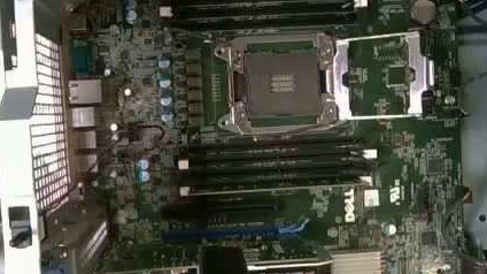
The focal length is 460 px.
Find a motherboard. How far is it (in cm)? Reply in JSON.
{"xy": [269, 112], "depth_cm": 35.5}
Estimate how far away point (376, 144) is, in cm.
36.0
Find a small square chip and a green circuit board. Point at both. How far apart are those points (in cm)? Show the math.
Small square chip: at (284, 84), depth ~ 35.5 cm
Green circuit board: at (399, 211), depth ~ 36.1 cm
Offset across the image ~ 13.7 cm
Depth offset = 36.1 - 35.5 = 0.6 cm
Total distance = sqrt(offset across the image**2 + depth offset**2) = sqrt(13.7**2 + 0.6**2) = 13.7 cm
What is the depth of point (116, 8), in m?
0.352
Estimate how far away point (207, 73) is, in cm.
35.4
